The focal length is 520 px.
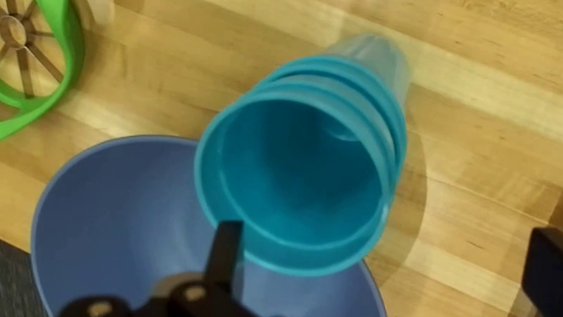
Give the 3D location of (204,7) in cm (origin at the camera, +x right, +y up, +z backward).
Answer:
(-5.2, 10.3, -36.2)

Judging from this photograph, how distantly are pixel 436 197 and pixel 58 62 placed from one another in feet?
1.015

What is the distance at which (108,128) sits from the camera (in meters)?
0.431

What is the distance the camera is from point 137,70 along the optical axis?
15.75 inches

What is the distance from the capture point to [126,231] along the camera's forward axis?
1.341 ft

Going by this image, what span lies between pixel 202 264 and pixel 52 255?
0.380 ft

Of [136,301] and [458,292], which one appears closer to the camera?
[458,292]

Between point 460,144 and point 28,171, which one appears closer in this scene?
point 460,144

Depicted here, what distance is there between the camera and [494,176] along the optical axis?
34.2cm

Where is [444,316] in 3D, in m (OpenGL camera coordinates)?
(0.129, -0.125, -0.399)

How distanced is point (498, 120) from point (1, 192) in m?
0.447

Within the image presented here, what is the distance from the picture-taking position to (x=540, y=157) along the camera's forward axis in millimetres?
327

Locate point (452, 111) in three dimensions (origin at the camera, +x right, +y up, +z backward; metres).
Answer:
(0.111, 0.030, -0.334)

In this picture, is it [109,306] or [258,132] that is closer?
[109,306]

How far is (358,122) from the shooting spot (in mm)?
185

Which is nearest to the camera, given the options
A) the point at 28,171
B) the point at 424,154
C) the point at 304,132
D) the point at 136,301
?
the point at 304,132

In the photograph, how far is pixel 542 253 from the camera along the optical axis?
0.148 m

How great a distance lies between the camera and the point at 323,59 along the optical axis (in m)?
0.221

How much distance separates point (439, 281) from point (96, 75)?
12.21 inches

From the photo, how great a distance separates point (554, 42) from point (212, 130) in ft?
0.722

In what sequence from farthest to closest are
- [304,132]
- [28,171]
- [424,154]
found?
[28,171], [424,154], [304,132]

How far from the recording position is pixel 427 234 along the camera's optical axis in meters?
0.375

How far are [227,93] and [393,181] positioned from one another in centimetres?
21.2
